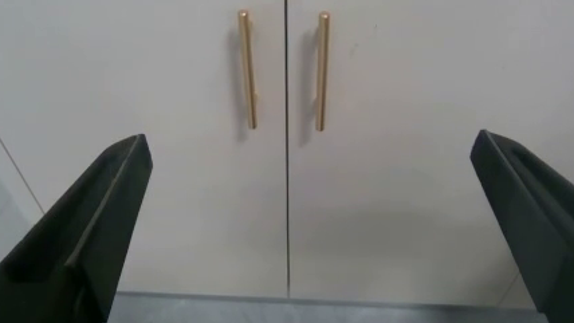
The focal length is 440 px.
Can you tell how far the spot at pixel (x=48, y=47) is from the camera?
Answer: 47.1 cm
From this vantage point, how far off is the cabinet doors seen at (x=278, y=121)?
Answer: 52.5 cm
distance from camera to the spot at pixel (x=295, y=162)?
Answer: 57.2 cm
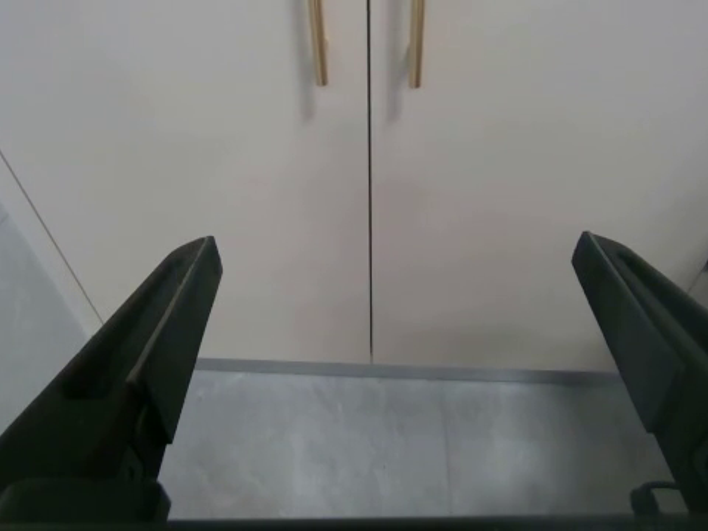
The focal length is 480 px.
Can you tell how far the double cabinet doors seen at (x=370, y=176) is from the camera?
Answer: 48.7 cm
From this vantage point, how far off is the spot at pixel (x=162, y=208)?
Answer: 53.4 cm
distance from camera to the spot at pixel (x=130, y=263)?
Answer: 59.8 cm
